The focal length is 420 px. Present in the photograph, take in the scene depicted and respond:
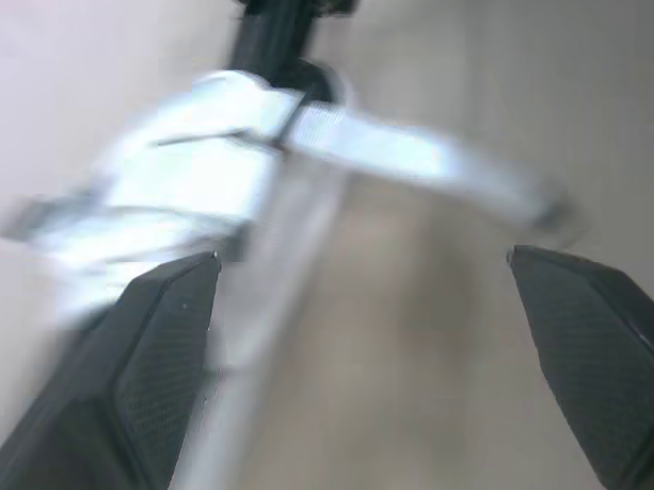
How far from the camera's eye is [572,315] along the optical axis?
7.7 cm

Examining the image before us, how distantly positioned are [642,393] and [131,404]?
73 millimetres

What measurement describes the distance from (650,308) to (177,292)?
7.9 centimetres

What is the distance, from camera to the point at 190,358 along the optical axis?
3.15 inches

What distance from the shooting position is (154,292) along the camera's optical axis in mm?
71

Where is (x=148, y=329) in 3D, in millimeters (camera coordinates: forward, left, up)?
(64, 27, -13)

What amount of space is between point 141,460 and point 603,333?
0.075 m

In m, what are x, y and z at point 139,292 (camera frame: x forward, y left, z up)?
(0.073, 0.033, -0.008)

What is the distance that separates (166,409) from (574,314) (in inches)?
2.91

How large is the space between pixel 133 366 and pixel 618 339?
0.241ft

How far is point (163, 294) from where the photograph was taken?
71mm

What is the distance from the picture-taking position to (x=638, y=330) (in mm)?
61

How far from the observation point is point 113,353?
2.36 inches

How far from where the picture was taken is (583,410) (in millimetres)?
74

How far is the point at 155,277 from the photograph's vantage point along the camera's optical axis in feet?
0.258

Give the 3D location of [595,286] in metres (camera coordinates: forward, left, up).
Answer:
(0.071, -0.047, -0.007)

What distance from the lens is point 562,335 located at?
0.080 m
